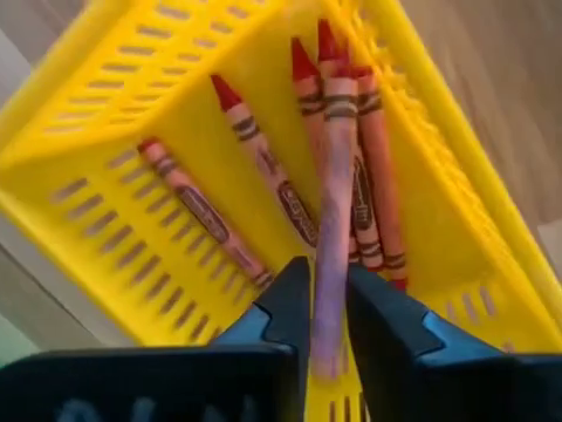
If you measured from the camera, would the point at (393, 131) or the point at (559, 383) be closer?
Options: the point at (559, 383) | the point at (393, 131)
the point at (559, 383)
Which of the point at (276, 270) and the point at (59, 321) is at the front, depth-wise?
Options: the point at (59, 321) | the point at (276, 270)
the point at (276, 270)
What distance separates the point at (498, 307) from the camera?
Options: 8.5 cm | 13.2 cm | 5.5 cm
13.2 cm
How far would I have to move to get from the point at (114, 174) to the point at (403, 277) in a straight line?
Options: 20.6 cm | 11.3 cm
11.3 cm
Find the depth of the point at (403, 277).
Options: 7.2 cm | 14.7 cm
14.7 cm
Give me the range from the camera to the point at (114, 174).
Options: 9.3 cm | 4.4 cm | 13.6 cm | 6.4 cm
13.6 cm
